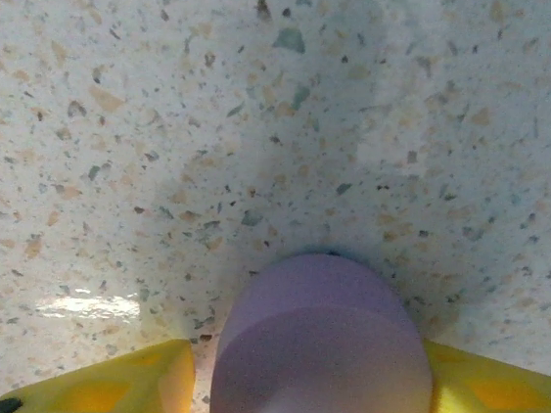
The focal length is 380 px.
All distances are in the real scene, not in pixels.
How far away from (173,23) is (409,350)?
71 mm

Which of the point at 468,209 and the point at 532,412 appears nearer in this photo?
the point at 532,412

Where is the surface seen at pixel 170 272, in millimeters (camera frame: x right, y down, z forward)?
(-24, 15, 87)

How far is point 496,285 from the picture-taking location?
8.4cm

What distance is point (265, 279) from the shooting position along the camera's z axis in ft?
0.257

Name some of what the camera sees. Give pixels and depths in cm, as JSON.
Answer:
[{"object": "purple charging case", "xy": [321, 360], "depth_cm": 6.5}]

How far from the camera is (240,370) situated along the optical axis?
0.067m

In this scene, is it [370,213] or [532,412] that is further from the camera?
[370,213]

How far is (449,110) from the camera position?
2.81 inches

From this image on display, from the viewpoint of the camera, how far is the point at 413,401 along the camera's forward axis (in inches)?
2.62

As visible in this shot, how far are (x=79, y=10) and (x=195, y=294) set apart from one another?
0.061 metres

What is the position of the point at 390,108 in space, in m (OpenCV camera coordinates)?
(0.022, -0.019, 0.072)

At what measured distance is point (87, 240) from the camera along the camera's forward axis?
0.085m

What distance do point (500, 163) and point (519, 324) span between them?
0.040 metres

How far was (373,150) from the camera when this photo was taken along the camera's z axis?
0.075 metres

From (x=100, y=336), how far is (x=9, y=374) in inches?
1.16

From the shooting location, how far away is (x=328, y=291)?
6.7cm

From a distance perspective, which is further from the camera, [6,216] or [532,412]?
[6,216]
